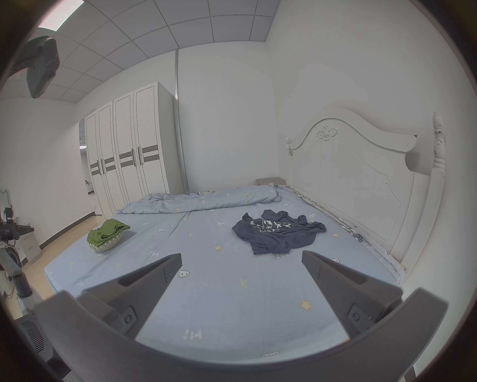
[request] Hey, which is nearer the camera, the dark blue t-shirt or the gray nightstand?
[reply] the dark blue t-shirt
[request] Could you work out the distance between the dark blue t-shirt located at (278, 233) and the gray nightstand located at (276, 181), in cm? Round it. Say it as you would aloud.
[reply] one hundred twenty-seven centimetres
